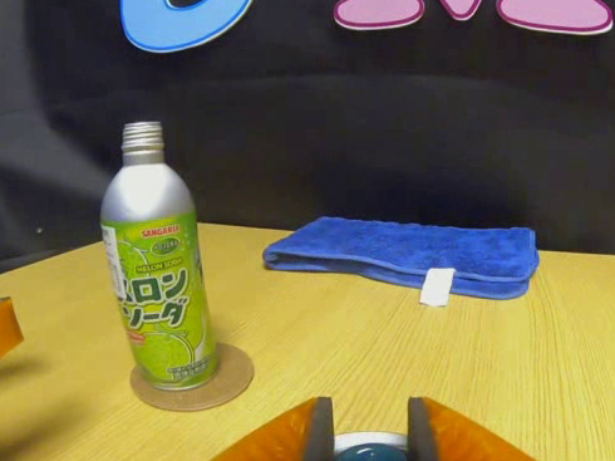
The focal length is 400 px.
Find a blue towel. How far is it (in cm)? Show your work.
Pixel: (374, 249)
Opposite edges: (266, 249), (537, 264)
Apparent size = √((537 - 266)² + (264 - 249)²) = 271 px
Actual size ≈ 37.3 cm
Depth = focal length · actual size / apparent size = 400 · 37.3 / 271 = 55.1 cm
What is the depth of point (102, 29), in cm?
55.7
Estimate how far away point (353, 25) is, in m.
0.50
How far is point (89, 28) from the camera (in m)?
0.56
